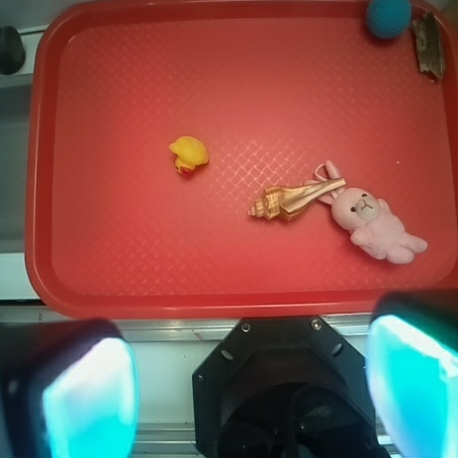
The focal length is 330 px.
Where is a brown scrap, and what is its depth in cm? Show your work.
Pixel: (427, 45)
Edge pixels: (423, 15), (433, 76)
Size in the image = sqrt((433 - 423)**2 + (76 - 15)**2) = 62 px
Physical size ~ 5.6 cm
Distance from the camera = focal length * physical size / size in the image = 330 * 5.6 / 62 = 29.8 cm
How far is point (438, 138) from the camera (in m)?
0.30
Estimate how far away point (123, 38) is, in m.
0.31
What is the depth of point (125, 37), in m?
0.31
